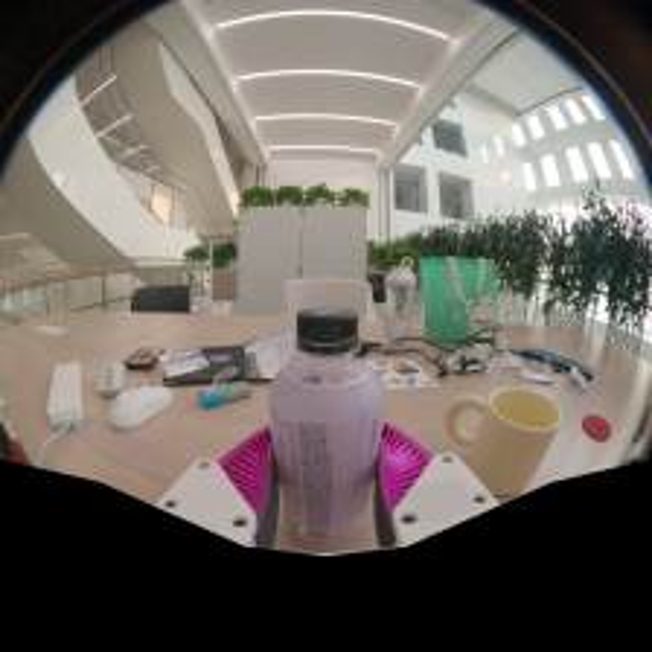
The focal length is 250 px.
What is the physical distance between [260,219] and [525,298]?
3.46 metres

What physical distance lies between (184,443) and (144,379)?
9.10 inches

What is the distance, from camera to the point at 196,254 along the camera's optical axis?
295.5 centimetres

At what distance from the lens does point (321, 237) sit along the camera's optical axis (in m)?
2.98

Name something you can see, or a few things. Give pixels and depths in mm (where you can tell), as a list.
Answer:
- cream ceramic mug (510, 438): 155 mm
- wooden bench (88, 344)

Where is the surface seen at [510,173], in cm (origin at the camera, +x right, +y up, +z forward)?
(436.6, 360.7, 392.8)

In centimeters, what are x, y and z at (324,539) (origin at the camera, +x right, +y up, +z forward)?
(-0.2, -14.1, 12.0)

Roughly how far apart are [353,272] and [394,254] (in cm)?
59.8

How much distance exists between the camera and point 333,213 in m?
2.93

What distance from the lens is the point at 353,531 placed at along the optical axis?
127 mm

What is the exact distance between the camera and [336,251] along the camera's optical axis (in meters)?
3.02

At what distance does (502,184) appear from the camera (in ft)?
14.24

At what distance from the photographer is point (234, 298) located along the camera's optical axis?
3.16m

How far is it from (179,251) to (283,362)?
17.254 ft

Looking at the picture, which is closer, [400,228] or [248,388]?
[248,388]

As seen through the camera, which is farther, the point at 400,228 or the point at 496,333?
the point at 400,228

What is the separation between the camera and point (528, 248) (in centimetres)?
223.1
